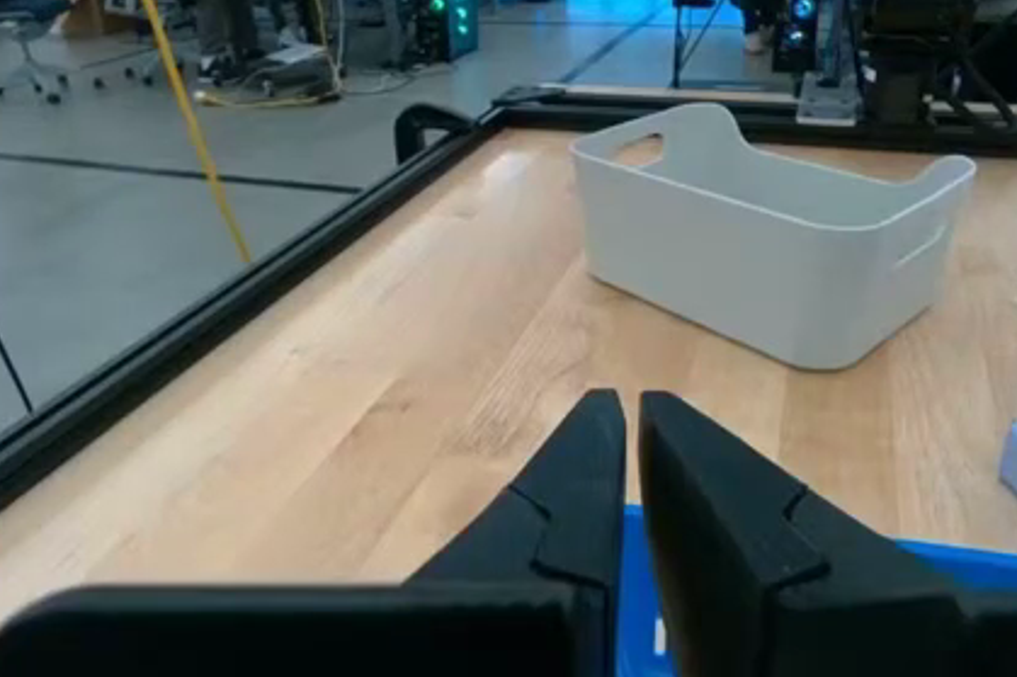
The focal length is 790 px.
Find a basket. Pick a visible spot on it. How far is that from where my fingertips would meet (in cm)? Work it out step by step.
Where the fingertips would meet: at (625, 417), depth ≈ 11.0 cm
Basket: at (785, 248), depth ≈ 37.8 cm
Ahead = object depth − fingertip depth = 37.8 − 11.0 = 26.8 cm
Right of the fingertips ≈ 10.2 cm
Down from the fingertips ≈ -3.4 cm
Straight-line distance = √(ahead² + right² + down²) = √(26.8² + 10.2² + (-3.4)²) = 28.9 cm
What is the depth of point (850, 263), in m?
0.37
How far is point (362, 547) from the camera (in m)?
0.31
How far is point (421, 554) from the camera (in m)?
0.30
